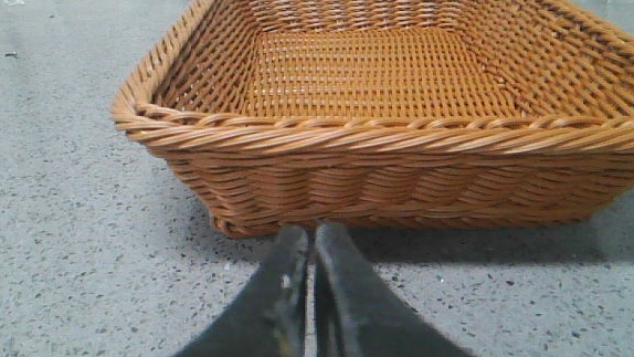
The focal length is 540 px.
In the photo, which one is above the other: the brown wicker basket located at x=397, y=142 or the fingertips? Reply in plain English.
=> The brown wicker basket located at x=397, y=142 appears above the fingertips in the photo.
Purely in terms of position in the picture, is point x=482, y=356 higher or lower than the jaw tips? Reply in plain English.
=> In the picture, point x=482, y=356 appears lower than the jaw tips.
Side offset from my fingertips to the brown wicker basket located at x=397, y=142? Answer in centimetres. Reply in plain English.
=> To be in line with the brown wicker basket located at x=397, y=142, the fingertips should slide 3cm to the right.
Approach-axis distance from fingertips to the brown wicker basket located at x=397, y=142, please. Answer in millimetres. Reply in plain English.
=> Projected onto the approach axis, the distance from the fingertips to the brown wicker basket located at x=397, y=142 comes to 78mm.
